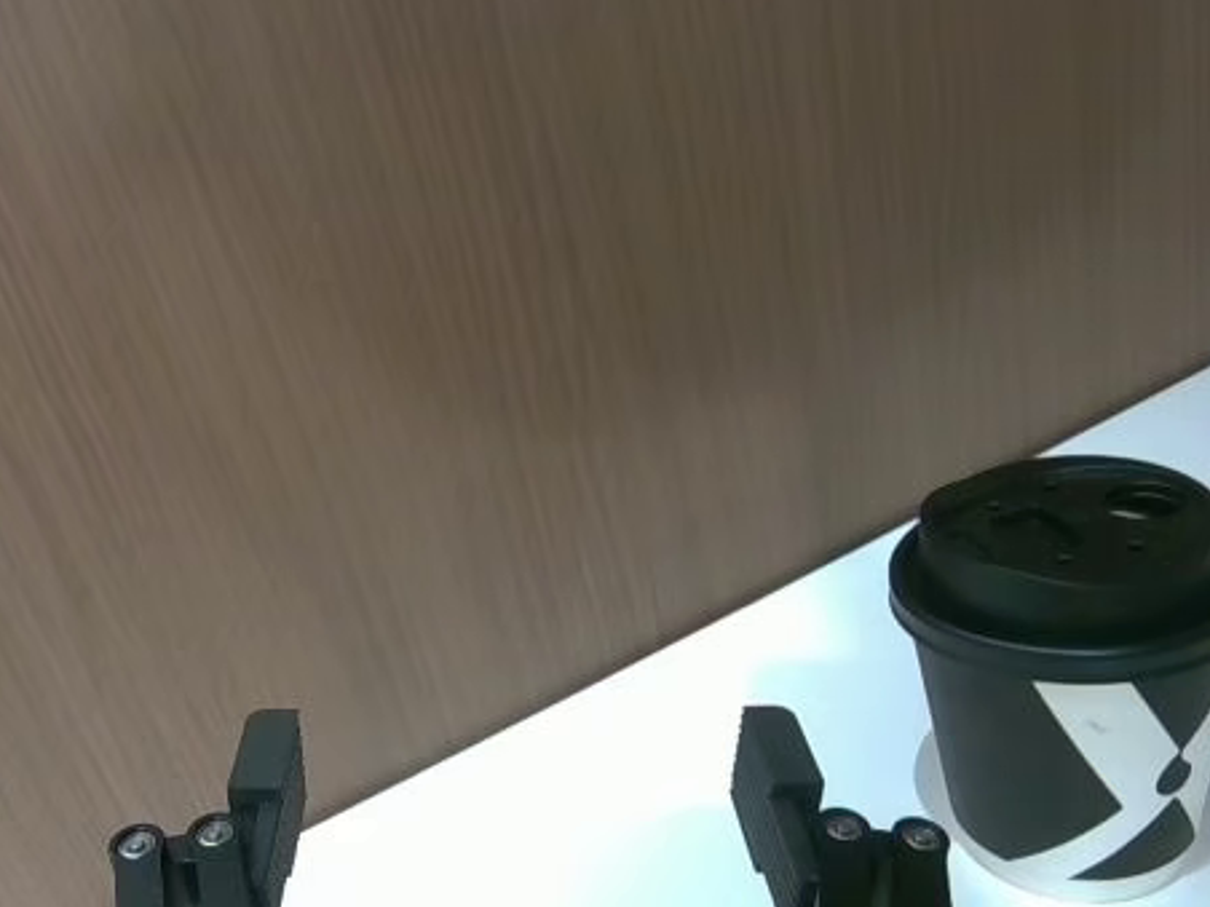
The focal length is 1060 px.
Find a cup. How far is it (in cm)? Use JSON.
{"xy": [1077, 595], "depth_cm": 25.0}
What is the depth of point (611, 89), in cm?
38.3
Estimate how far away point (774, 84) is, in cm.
41.1
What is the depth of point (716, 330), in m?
0.43
